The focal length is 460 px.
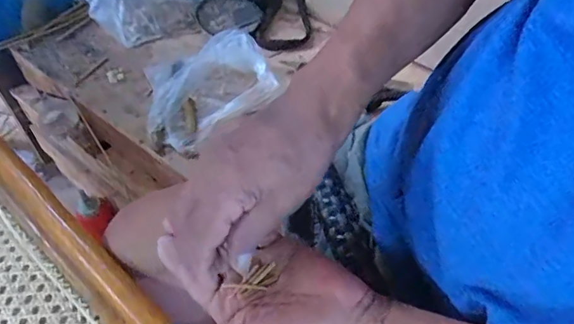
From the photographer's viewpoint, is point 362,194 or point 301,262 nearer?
point 301,262

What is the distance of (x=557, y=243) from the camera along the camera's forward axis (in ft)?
0.764

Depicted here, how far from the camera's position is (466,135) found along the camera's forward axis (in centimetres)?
27.6

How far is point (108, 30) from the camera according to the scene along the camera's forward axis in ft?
2.388

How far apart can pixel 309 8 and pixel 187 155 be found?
355 millimetres

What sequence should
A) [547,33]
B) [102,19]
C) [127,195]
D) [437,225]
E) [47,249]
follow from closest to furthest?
[547,33] → [437,225] → [47,249] → [127,195] → [102,19]

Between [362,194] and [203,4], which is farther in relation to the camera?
[203,4]

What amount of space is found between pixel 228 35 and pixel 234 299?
0.434 m

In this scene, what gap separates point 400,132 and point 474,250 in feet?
0.444

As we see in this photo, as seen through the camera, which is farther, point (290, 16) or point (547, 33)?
point (290, 16)

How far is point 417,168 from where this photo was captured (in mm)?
301

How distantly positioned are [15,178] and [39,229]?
2.63 inches

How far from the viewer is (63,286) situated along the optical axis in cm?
37.0

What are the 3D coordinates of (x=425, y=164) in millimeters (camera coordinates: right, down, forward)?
(86, 2, 293)

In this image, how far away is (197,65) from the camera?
0.639 metres

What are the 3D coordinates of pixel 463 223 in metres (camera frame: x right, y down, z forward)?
(0.101, 0.036, 0.268)

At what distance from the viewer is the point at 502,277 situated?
0.251 metres

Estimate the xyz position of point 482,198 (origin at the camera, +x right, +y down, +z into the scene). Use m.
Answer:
(0.108, 0.021, 0.262)

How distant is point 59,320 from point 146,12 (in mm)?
507

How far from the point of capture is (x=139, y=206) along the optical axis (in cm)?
41.1

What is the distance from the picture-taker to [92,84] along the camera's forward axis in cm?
65.2

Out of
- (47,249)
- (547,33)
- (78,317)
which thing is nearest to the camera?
(547,33)
